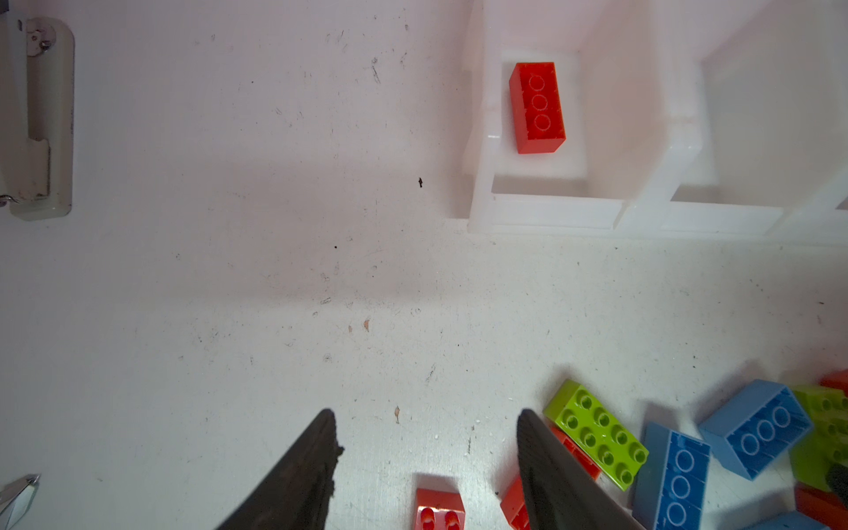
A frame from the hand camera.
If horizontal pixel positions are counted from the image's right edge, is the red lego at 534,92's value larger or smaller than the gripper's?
smaller

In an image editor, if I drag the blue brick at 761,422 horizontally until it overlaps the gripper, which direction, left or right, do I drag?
left

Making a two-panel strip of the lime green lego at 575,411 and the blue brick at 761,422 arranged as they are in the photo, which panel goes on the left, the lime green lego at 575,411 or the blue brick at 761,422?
the lime green lego

